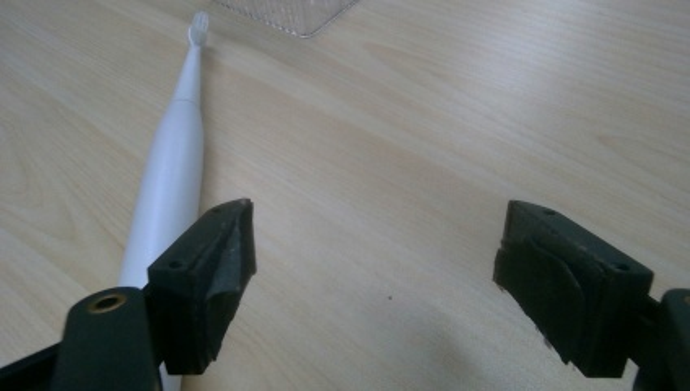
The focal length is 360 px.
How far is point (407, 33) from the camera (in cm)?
23.9
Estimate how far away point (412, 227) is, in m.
0.162
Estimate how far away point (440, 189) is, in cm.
17.2
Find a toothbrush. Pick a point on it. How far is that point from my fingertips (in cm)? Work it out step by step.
Where the fingertips would meet: at (372, 216), depth ≈ 11.2 cm
Toothbrush: at (166, 209), depth ≈ 14.9 cm
Forward = object depth - fingertip depth = 14.9 - 11.2 = 3.7 cm
Right of the fingertips ≈ -8.4 cm
Down from the fingertips ≈ -0.1 cm
Distance = sqrt(forward^2 + right^2 + down^2) = sqrt(3.7^2 + (-8.4)^2 + (-0.1)^2) = 9.2 cm
